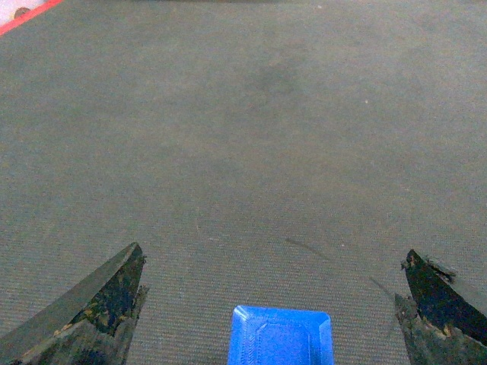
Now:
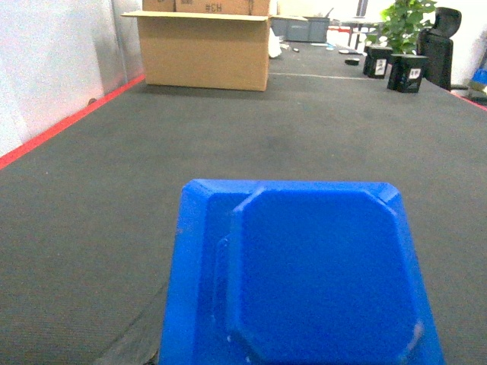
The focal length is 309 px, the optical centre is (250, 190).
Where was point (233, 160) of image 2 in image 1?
[195, 115]
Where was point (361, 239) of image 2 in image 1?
moved
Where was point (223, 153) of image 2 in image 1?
[183, 101]
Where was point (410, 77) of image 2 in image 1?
out of view
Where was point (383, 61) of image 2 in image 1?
out of view
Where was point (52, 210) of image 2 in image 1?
out of view
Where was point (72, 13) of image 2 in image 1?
out of view
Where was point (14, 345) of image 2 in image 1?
out of view
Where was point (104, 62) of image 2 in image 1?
out of view
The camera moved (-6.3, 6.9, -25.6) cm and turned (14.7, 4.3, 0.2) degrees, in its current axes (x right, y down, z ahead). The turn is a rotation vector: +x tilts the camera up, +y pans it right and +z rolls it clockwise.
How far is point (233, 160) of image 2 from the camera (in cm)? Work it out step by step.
In image 1: (195, 115)
Lens distortion: small
With the camera's turn undone = (195, 115) rotated by (-14.7, -4.3, -0.2) degrees = (172, 195)
Parallax in x = 172 - 233 = -61 px
Pixels from centre = 172 - 250 = -78 px
Depth = (focal length * move right - pixels from centre * move ahead) / parallax = (309 * (-6.3) - (-78) * (-25.6)) / (-61) = (-1946.7 - 1996.8) / (-61) = -3943.5 / (-61) = 64.6 cm
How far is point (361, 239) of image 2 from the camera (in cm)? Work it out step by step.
In image 1: it moved, so can't triangulate
Depth: about 6.5 cm
